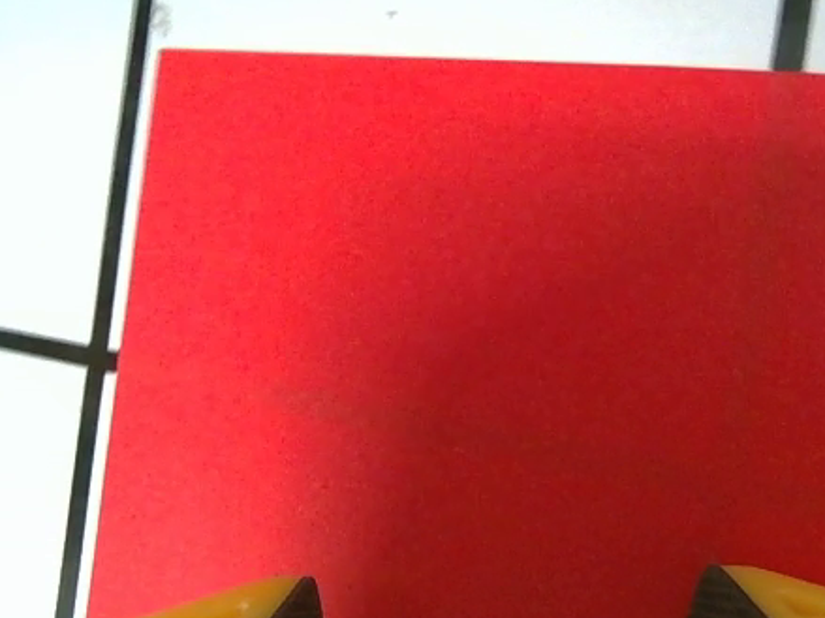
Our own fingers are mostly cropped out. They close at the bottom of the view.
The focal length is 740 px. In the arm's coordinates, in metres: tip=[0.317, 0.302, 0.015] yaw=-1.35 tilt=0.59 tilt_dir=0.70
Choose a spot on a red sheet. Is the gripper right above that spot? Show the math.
Red sheet: pixel (502, 348)
Spot straight below the gripper: (527, 596)
Error right in the image ≈ -0.003 m
Error up in the image ≈ 0.033 m
Image right, in the arm's axes = (cos(yaw), sin(yaw)) = (cos(-1.35), sin(-1.35)) = (0.219, -0.976)
Image up, in the arm's axes = (-sin(yaw), cos(yaw)) = (0.976, 0.219)
Move = error right * image right + error up * image up = -0.003 * (0.219, -0.976) + 0.033 * (0.976, 0.219) = (0.032, 0.010) m
New position = tip + move = (0.317, 0.302) + (0.032, 0.010) = (0.349, 0.312) m
Distance to move = sqrt(0.032^2 + 0.010^2) = 0.034 m
Lined up (within 0.02 m)? 0.034 >= 0.02, so no
